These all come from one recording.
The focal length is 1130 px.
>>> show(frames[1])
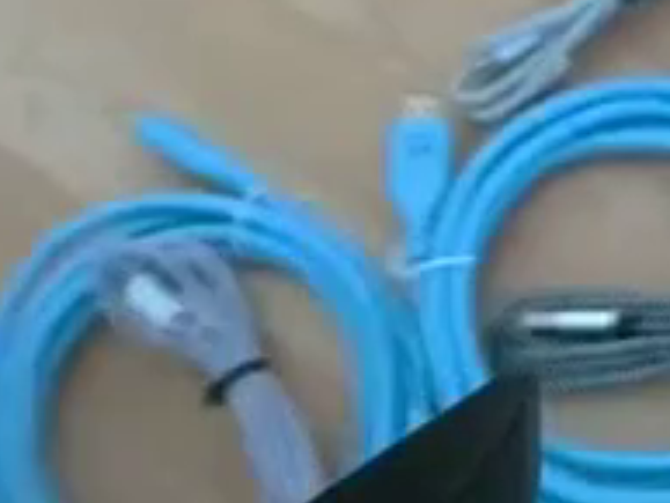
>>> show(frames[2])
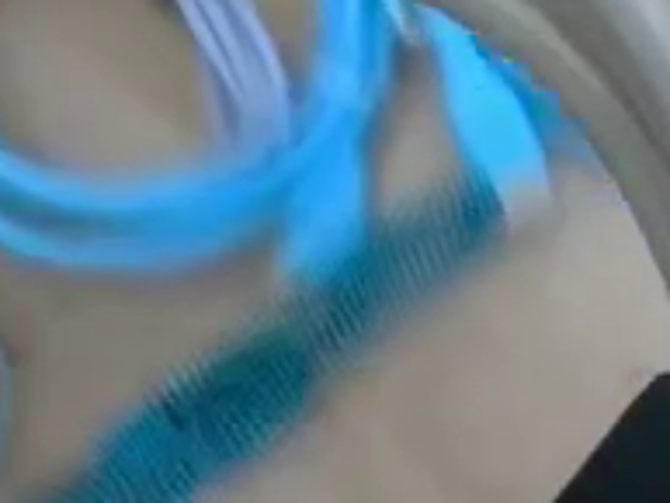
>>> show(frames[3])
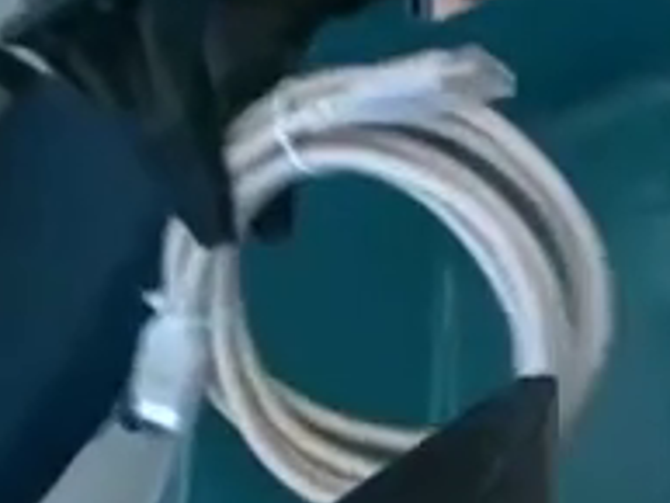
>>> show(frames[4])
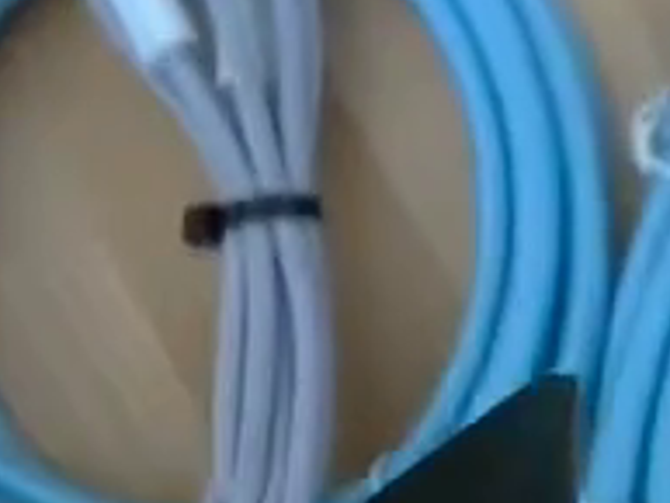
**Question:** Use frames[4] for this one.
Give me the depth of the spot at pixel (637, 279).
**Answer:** The photo places the spot at pixel (637, 279) at a depth of 14.8 cm.

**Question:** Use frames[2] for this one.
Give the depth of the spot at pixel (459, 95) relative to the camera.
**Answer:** The spot at pixel (459, 95) lies at roughly 28.9 cm from the camera.

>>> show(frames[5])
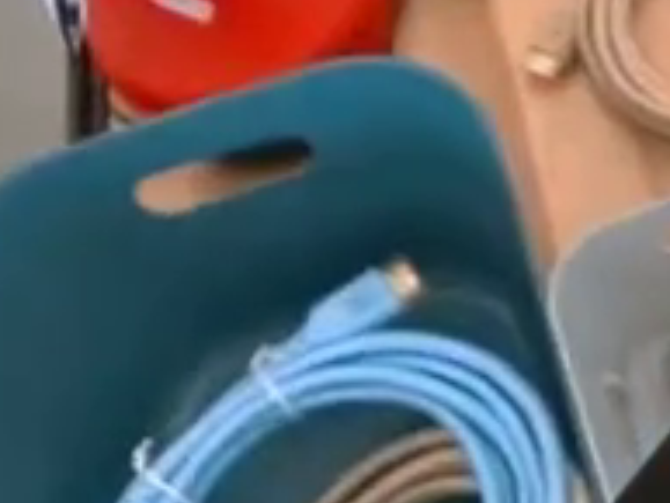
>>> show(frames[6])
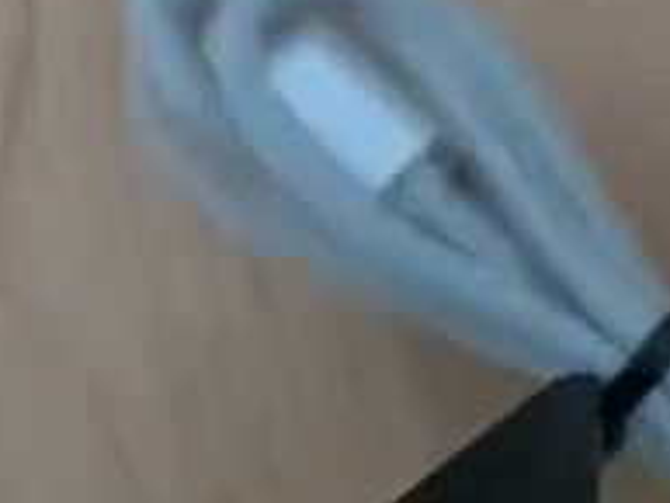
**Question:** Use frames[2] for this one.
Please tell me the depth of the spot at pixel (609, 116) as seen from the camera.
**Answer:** Seen from the camera, the spot at pixel (609, 116) lies at a depth of 9.4 cm.

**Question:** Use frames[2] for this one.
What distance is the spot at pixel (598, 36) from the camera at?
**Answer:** The range from the camera to the spot at pixel (598, 36) is 9.1 cm.

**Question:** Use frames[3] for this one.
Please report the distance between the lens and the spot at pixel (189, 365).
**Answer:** The camera is separated from the spot at pixel (189, 365) by 32.6 cm.

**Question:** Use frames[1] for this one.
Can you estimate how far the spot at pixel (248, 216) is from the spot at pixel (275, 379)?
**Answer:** The distance separating the spot at pixel (275, 379) and the spot at pixel (248, 216) is roughly 5.1 cm.

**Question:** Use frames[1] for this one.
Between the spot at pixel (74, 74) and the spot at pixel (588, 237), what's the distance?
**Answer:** The distance separating the spot at pixel (74, 74) and the spot at pixel (588, 237) is roughly 18.9 cm.

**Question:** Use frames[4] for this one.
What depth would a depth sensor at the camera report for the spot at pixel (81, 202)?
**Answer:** The camera sees the spot at pixel (81, 202) at a depth of 20.5 cm.

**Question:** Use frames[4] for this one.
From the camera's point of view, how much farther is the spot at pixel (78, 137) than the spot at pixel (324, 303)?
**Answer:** Behind the spot at pixel (324, 303), at a greater camera distance, sits the spot at pixel (78, 137), by 3.7 cm.

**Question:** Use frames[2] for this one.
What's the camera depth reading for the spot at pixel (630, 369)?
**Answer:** The z-distance from the camera to the spot at pixel (630, 369) is 28.3 cm.

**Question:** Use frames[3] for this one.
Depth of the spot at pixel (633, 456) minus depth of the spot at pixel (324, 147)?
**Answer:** Depth-wise, the spot at pixel (633, 456) exceeds the spot at pixel (324, 147) by 11.4 cm.

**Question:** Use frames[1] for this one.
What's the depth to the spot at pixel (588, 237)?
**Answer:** The depth at the spot at pixel (588, 237) is 34.9 cm.

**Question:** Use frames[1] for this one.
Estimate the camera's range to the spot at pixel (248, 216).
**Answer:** The spot at pixel (248, 216) lies at roughly 36.6 cm from the camera.

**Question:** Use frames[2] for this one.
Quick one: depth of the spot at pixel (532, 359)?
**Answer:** The depth at the spot at pixel (532, 359) is 29.0 cm.

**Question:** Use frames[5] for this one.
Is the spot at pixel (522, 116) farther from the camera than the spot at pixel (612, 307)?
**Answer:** Yes.

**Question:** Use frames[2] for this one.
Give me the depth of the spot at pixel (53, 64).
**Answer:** The depth at the spot at pixel (53, 64) is 32.8 cm.

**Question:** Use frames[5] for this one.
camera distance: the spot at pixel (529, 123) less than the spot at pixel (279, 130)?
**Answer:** No.

